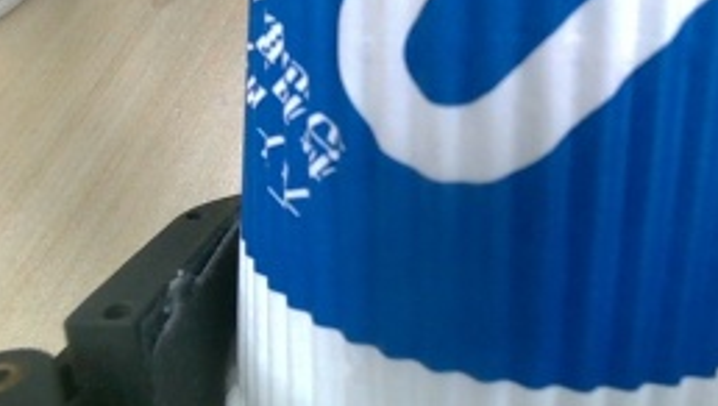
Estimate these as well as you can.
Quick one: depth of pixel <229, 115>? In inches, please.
Approx. 6.0 in

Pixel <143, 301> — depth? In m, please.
Approx. 0.068 m

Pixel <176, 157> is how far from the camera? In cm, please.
Approx. 15.0 cm

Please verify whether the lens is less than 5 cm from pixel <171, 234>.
No

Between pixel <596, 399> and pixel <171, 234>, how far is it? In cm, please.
Approx. 5.9 cm

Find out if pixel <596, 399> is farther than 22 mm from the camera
Yes

